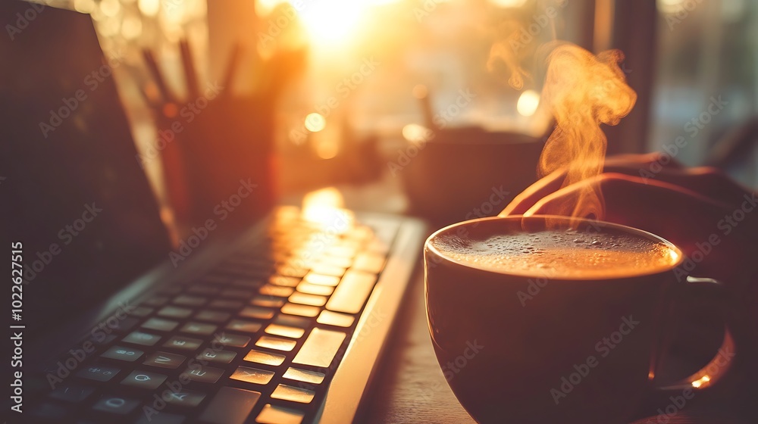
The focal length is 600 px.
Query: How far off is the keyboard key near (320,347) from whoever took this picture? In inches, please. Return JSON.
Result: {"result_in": 9.3}
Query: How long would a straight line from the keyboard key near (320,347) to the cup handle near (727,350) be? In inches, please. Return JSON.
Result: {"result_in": 5.7}
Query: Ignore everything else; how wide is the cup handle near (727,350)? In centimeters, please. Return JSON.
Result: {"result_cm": 2.6}
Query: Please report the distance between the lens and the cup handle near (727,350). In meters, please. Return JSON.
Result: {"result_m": 0.208}
